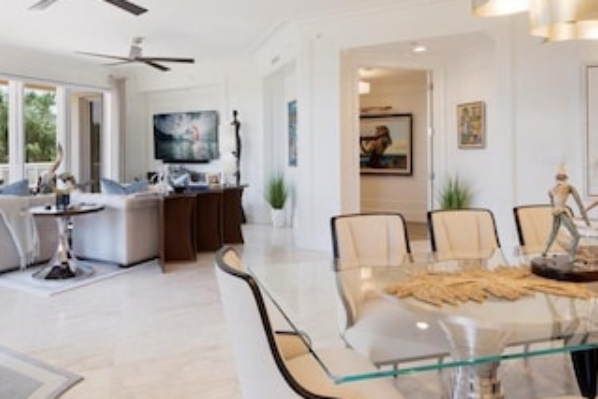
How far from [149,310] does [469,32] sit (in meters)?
3.92

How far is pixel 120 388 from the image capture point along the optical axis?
8.64ft

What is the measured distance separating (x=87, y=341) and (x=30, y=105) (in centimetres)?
597

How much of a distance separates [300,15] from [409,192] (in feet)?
13.0

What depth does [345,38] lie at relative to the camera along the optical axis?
537 centimetres

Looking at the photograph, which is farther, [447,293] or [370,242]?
[370,242]

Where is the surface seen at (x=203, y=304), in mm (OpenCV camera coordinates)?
(-805, 837, 4015)

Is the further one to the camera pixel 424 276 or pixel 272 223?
pixel 272 223

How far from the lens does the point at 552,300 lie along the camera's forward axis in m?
1.91

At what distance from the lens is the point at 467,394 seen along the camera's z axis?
1.96 meters

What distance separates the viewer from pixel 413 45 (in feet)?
17.5

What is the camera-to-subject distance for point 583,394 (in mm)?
2627

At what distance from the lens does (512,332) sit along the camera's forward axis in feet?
5.34

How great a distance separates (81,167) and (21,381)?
6934 millimetres

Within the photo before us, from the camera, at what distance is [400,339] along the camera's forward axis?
1561mm

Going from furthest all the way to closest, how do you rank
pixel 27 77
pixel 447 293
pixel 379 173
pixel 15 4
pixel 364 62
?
pixel 379 173 → pixel 27 77 → pixel 364 62 → pixel 15 4 → pixel 447 293

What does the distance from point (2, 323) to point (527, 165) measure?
184 inches

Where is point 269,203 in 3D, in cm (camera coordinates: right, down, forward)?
(-52, 2, 776)

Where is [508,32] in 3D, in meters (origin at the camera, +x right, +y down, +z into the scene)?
(1.97, -1.62, 4.66)

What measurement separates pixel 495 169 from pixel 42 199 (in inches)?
187

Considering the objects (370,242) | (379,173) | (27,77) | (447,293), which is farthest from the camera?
(379,173)

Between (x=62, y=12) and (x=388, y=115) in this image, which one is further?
(x=388, y=115)

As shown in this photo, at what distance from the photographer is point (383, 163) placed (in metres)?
8.42
